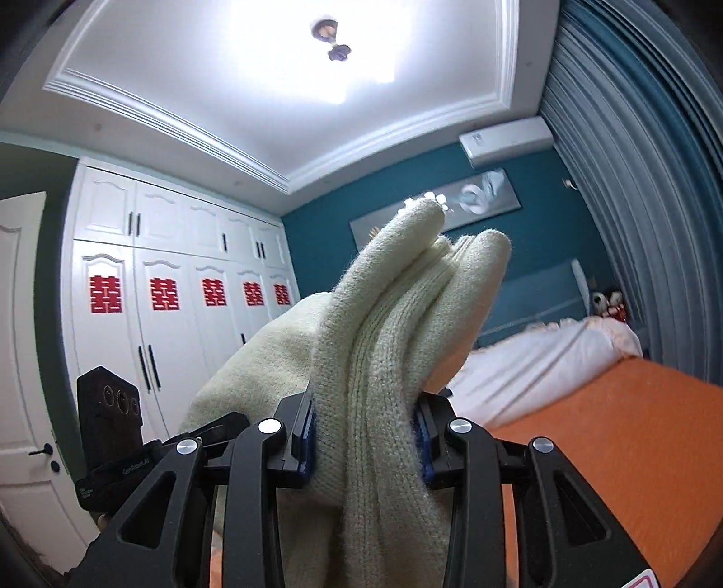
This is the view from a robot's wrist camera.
distance from the point at 465,470 to the garment at 389,335:
53 mm
viewer distance to the point at 465,470:
64 mm
the point at 237,99–the point at 398,143 distance:
1322 mm
